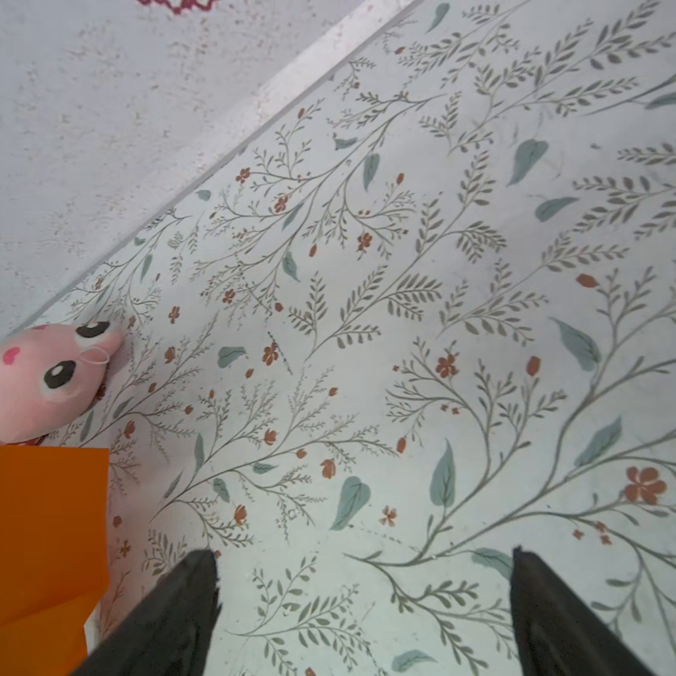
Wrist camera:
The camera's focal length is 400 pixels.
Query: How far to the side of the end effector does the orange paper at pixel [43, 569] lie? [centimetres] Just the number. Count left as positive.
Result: +21.3
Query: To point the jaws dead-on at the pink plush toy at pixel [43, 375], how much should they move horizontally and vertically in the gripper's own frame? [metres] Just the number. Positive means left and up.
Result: [+0.282, -0.093]
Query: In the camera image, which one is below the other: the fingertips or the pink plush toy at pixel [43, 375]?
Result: the fingertips
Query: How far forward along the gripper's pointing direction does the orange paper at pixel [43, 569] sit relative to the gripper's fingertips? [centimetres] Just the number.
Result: 11.7
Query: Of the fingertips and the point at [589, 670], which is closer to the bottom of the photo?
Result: the point at [589, 670]
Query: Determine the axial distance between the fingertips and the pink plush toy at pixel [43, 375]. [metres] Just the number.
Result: 0.248
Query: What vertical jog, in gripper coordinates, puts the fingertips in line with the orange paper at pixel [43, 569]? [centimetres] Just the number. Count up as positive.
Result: -15.7
